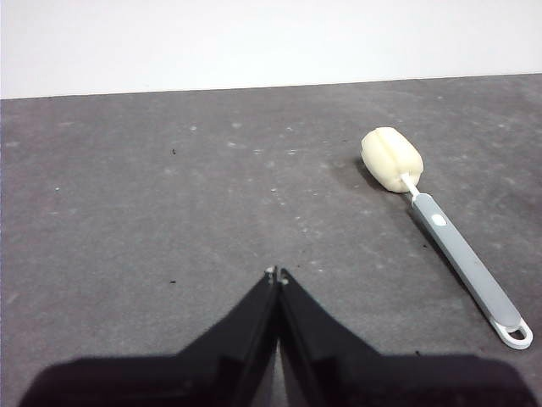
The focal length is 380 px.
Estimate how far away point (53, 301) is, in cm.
28.0
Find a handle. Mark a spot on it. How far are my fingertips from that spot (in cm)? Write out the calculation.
Where the fingertips would meet: pixel (280, 296), depth ≈ 12.3 cm
Handle: pixel (501, 313), depth ≈ 26.1 cm
Ahead = object depth − fingertip depth = 26.1 − 12.3 = 13.8 cm
Right of the fingertips ≈ 15.1 cm
Down from the fingertips ≈ 4.4 cm
Straight-line distance = √(ahead² + right² + down²) = √(13.8² + 15.1² + 4.4²) = 20.9 cm
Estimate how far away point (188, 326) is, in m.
0.26
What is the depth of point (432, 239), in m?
0.35
